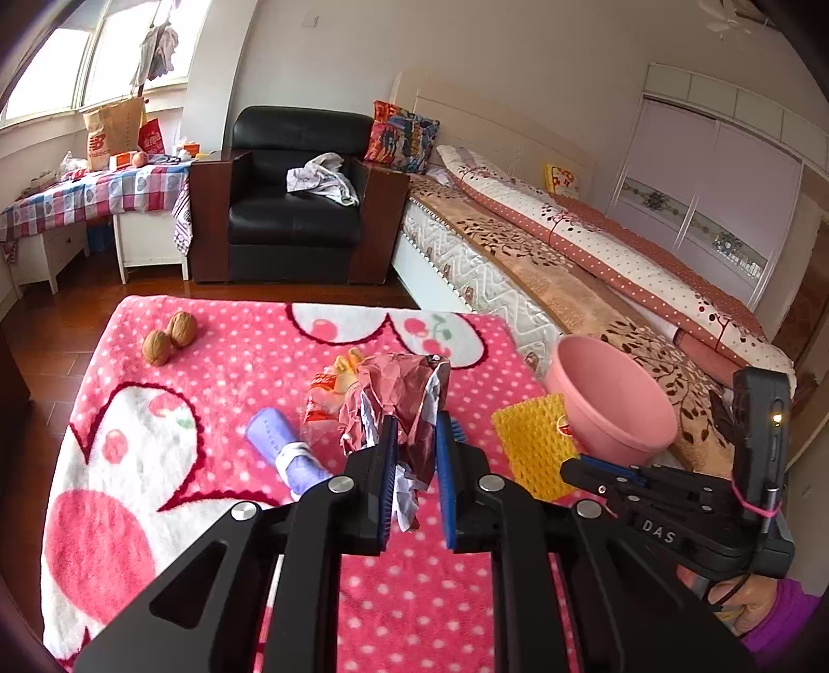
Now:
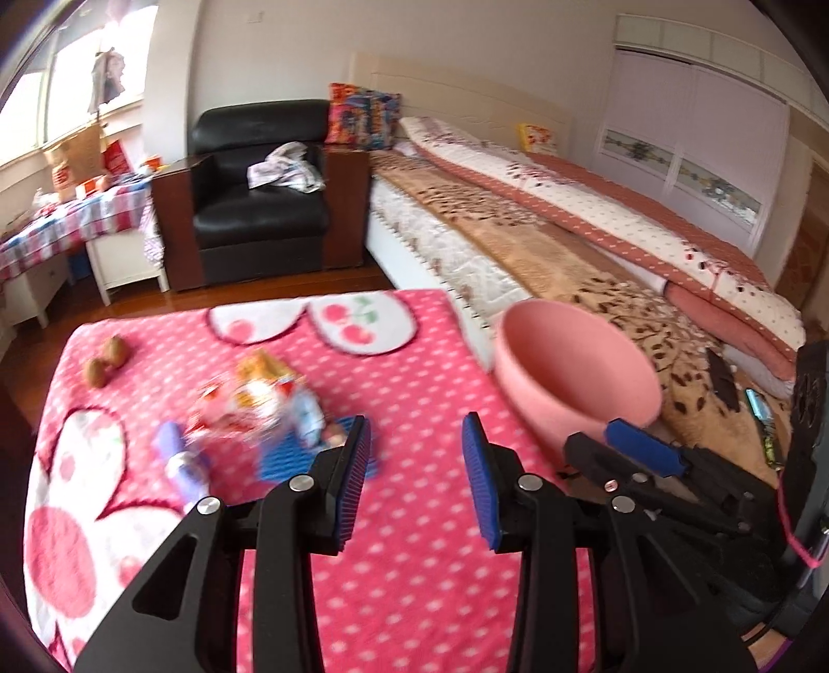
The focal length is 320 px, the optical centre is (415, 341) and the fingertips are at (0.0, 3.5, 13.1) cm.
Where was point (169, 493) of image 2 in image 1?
[262, 485]
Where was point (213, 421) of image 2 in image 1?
[331, 413]
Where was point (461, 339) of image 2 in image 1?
[522, 362]
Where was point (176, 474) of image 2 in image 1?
[290, 465]
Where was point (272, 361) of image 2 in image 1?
[364, 363]
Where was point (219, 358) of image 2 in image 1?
[305, 353]
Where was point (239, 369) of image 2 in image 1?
[337, 366]
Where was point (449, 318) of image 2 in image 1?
[511, 343]
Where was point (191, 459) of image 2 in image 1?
[307, 450]
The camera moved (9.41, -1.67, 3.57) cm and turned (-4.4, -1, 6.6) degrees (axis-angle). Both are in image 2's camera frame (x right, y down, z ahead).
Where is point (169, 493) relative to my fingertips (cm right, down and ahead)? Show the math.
Match in image 1: (262, 485)
Lens distortion: too large to triangulate
Depth ~ 17.1 cm
Right of the camera ~ -19.1 cm
Down from the camera ~ 11.9 cm
From the fingertips = (right, down, depth) - fingertips = (-19.1, 11.9, 17.1) - (0.0, 3.5, 13.1) = (-19.1, 8.4, 4.0) cm
Between the fingers? no
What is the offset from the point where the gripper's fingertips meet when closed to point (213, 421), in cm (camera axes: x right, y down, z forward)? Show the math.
Match in image 1: (331, 413)
Lens distortion: too large to triangulate
Depth ~ 19.0 cm
Right of the camera ~ -14.4 cm
Down from the camera ~ 5.7 cm
From the fingertips = (right, down, depth) - fingertips = (-14.4, 5.7, 19.0) - (0.0, 3.5, 13.1) = (-14.4, 2.2, 5.9) cm
Between the fingers? no
